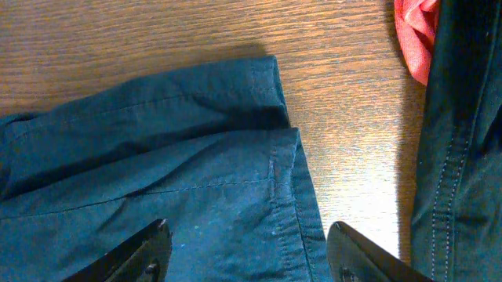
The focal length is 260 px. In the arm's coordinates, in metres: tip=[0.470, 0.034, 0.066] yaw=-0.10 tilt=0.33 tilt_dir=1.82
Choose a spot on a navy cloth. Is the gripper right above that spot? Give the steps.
Navy cloth: pixel (175, 148)
Going straight down, the gripper lands at: (259, 189)
Offset right in the image ≈ -0.051 m
Offset up in the image ≈ 0.022 m
Image right, in the arm's axes = (cos(yaw), sin(yaw)) = (cos(-0.10), sin(-0.10)) = (0.995, -0.100)
Image up, in the arm's axes = (-sin(yaw), cos(yaw)) = (0.100, 0.995)
Move = offset right × image right + offset up × image up = -0.051 × (0.995, -0.100) + 0.022 × (0.100, 0.995) = (-0.049, 0.027) m
Target = tip + move = (0.470, 0.034) + (-0.049, 0.027) = (0.421, 0.061) m
Length of the move = √((-0.049)² + 0.027²) = 0.056 m
Lined up (within 0.02 m)? 0.056 ≥ 0.02, so no
